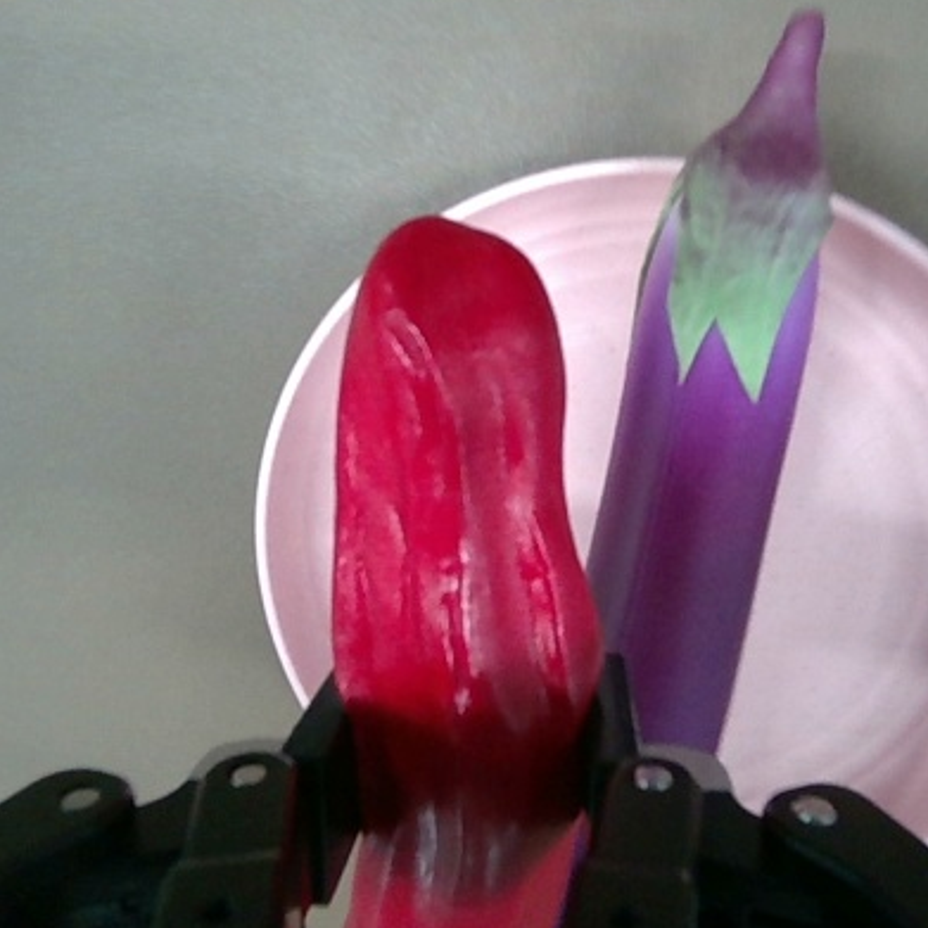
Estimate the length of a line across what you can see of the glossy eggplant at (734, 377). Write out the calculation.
True size ≈ 3.1 cm
Edges: (630, 358), (798, 390)
Size in pixels = √((798 − 630)² + (390 − 358)²) = 171 px
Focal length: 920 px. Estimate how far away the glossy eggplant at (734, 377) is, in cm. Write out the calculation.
Distance from the camera = focal length × true size ÷ size in pixels = 920 × 3.1 ÷ 171 = 16.7 cm
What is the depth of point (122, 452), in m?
0.267
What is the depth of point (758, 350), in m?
0.165
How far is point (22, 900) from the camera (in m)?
0.096
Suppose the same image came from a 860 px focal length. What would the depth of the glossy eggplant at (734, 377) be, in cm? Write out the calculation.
Distance from the camera = focal length × true size ÷ size in pixels = 860 × 3.1 ÷ 171 = 15.6 cm
